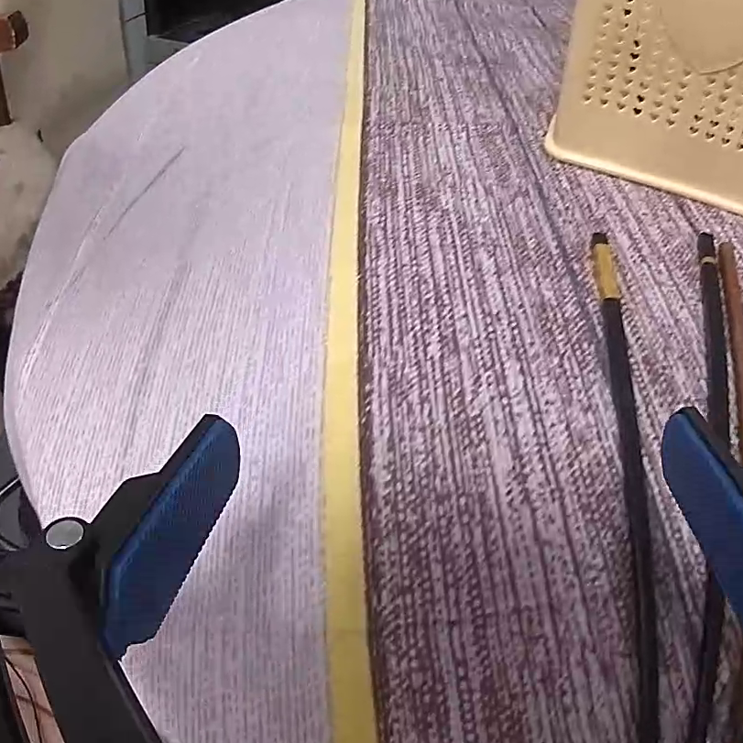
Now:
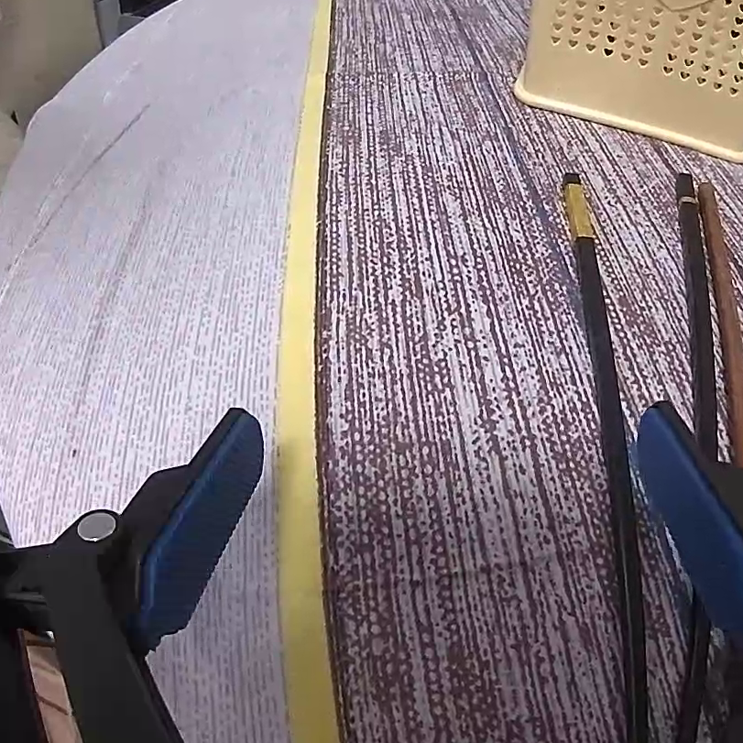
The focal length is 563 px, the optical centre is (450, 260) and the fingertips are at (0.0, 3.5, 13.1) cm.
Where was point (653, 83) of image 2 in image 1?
[679, 143]
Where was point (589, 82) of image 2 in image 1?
[618, 141]
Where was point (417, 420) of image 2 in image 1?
[455, 472]
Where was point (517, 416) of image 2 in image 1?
[547, 470]
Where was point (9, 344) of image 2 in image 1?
[52, 382]
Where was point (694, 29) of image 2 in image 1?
[721, 92]
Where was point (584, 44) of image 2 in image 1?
[614, 103]
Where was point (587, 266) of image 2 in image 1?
[613, 326]
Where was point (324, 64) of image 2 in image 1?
[359, 112]
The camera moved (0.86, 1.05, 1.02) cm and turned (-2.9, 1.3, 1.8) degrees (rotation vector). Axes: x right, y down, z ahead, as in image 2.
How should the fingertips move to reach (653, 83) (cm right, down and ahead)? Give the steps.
In image 1: (679, 143)
Lens distortion: too large to triangulate
Depth by eye ~ 25.3 cm
Right of the camera ~ 9.9 cm
Down from the camera ~ -8.6 cm
Offset = (right, down, depth) - fingertips = (9.9, -8.6, 25.3) - (0.0, 3.5, 13.1) = (9.9, -12.1, 12.2) cm
Between the fingers? no
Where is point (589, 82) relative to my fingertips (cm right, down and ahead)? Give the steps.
In image 1: (618, 141)
Lens distortion: too large to triangulate
Depth by eye ~ 26.5 cm
Right of the camera ~ 6.9 cm
Down from the camera ~ -8.8 cm
Offset = (right, down, depth) - fingertips = (6.9, -8.8, 26.5) - (0.0, 3.5, 13.1) = (6.9, -12.3, 13.4) cm
Between the fingers? no
